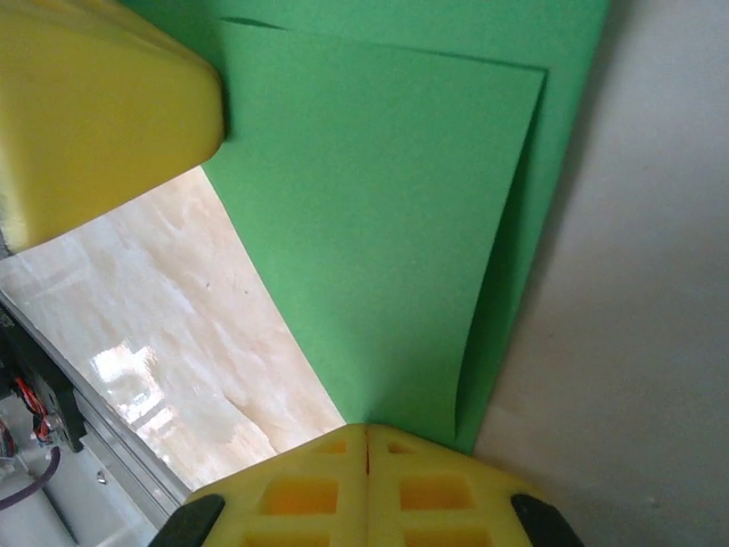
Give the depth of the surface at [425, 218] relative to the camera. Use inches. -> ~2.6 in
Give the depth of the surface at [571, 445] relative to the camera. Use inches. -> ~2.6 in
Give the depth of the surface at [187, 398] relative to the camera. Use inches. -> ~6.1 in
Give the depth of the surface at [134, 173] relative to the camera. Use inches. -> ~2.9 in
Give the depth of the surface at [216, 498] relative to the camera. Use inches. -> ~2.5 in
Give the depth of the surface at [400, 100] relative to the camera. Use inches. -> ~2.4 in
